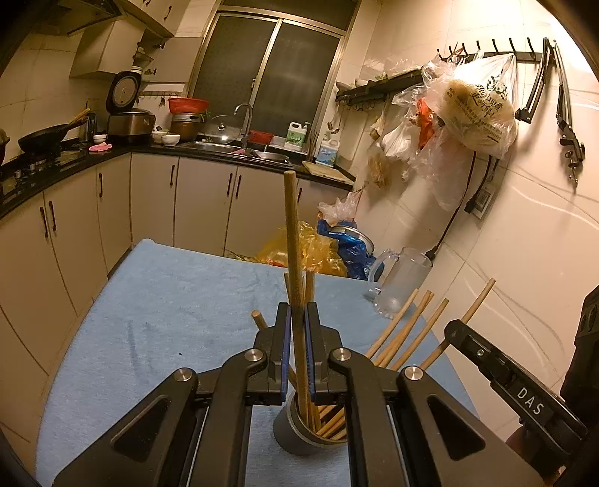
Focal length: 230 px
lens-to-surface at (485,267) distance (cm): 46.3
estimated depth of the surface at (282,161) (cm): 142.3
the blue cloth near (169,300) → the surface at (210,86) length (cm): 182.5
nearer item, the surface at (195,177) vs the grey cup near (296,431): grey cup near (296,431)
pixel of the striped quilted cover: no striped quilted cover in view
